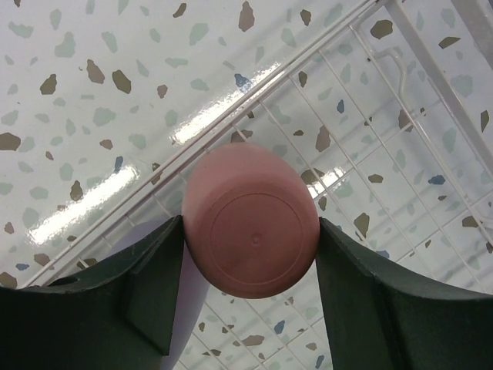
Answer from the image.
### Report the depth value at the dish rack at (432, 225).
28.5 centimeters.

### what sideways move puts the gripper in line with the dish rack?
Right 17.2 centimeters.

